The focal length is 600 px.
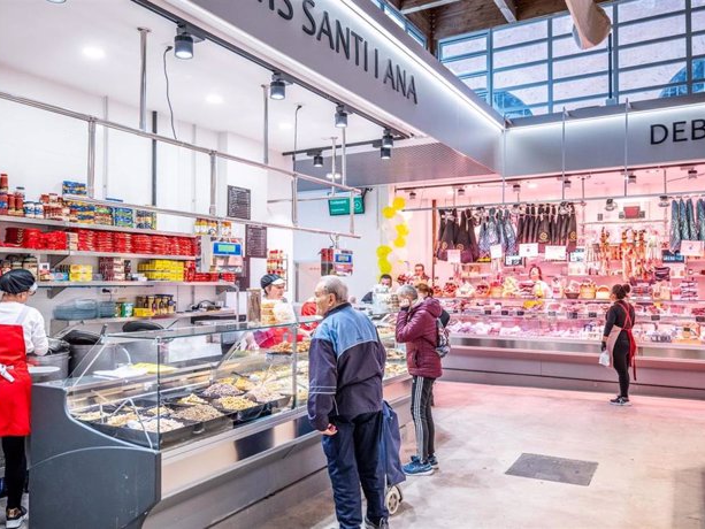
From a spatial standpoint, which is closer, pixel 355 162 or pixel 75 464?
pixel 75 464

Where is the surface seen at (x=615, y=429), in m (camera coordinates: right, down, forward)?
(2.93, 1.84, 6.60)

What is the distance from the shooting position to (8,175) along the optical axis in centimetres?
608

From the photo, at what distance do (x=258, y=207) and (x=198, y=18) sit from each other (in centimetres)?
447

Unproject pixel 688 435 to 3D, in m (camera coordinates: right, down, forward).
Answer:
(3.59, 1.82, 6.31)

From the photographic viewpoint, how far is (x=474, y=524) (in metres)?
4.16

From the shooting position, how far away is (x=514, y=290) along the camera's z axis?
10.5 meters

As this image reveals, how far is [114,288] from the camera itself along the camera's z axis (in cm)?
715

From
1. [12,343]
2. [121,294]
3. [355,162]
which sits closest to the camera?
[12,343]

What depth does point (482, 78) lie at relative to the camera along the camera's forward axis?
1383 cm

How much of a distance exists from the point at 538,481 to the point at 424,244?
9149 millimetres

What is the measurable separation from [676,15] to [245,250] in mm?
10418

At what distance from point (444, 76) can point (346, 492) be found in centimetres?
571

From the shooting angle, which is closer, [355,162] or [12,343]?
[12,343]

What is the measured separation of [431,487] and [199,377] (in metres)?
2.12

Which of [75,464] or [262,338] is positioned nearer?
[75,464]

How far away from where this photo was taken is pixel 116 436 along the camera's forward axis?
11.1 feet

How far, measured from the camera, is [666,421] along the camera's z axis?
6.91m

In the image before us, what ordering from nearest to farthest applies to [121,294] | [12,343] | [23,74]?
1. [12,343]
2. [23,74]
3. [121,294]

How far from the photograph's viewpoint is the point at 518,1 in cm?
1057

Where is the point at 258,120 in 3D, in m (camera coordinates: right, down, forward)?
(-1.18, -1.80, 7.52)

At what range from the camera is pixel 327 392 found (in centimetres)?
340

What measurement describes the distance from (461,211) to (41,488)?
8.45 m
